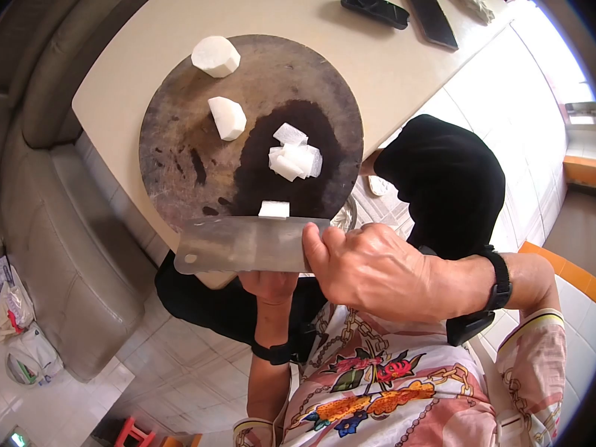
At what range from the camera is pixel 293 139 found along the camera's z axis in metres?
0.26

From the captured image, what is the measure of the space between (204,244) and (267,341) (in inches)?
7.32

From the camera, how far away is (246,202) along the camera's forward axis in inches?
10.98

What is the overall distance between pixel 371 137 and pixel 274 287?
9.25 inches

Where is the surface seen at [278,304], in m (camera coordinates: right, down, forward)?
(-0.027, 0.113, 0.306)

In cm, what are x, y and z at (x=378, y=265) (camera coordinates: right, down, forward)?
(6.3, 3.2, 16.9)

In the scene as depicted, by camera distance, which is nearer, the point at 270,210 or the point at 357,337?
the point at 270,210

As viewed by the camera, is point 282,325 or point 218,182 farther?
point 282,325

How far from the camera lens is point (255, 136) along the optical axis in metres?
0.26

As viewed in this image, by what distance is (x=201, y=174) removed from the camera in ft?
0.90

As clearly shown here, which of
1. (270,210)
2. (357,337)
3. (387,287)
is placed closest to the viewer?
(387,287)

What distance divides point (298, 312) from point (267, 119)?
335 millimetres

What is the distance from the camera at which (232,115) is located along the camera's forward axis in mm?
228

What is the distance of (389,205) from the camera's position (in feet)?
2.52

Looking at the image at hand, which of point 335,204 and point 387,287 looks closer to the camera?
point 387,287

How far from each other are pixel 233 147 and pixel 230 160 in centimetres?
1.7

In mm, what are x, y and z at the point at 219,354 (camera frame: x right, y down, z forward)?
(-380, 651, 956)

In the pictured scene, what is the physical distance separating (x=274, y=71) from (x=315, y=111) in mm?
76

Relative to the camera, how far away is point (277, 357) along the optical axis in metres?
0.30

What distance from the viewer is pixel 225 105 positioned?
0.22m

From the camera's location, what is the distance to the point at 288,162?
0.805ft

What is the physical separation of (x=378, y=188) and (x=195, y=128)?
63.8cm

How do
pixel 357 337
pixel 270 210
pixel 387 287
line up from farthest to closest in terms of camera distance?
pixel 357 337, pixel 270 210, pixel 387 287
